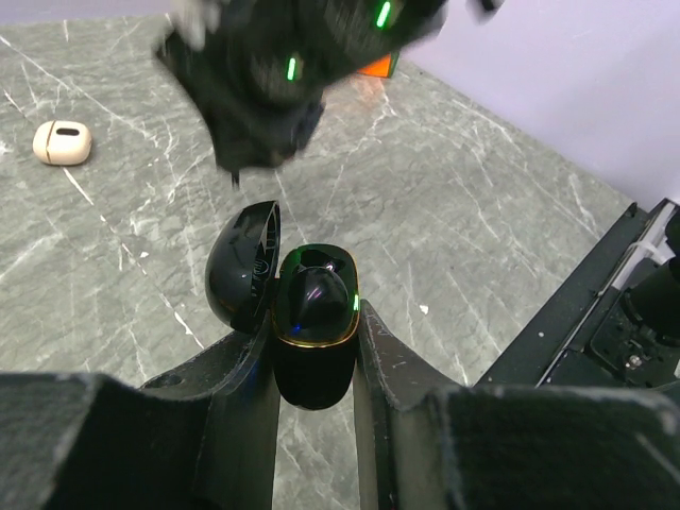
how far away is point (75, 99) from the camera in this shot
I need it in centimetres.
I'd estimate 46.4 cm.
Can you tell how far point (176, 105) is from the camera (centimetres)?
That's 49.9 cm.
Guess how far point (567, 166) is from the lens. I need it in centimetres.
About 61.8 cm from the camera.
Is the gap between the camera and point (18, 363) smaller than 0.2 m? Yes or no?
no
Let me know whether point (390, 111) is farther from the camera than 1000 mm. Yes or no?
no
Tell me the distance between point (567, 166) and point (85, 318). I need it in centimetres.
Estimated: 64.2 cm.
